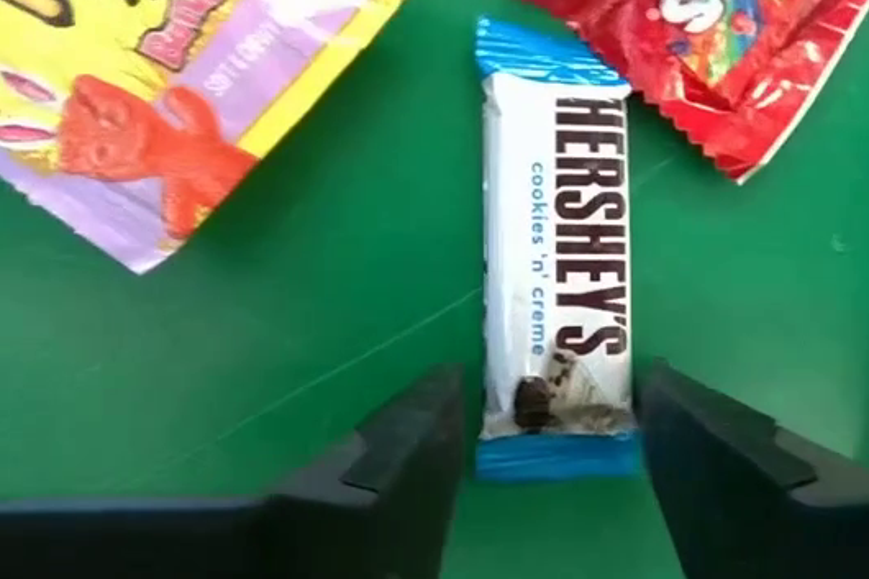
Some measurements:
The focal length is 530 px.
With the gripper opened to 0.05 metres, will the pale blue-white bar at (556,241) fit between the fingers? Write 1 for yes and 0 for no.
1
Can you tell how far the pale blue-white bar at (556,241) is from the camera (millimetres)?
97 millimetres
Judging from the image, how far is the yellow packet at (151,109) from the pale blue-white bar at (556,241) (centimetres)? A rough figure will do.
7 centimetres
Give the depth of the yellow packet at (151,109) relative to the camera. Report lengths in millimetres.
78 millimetres
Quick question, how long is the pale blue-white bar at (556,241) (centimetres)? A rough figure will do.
8 centimetres
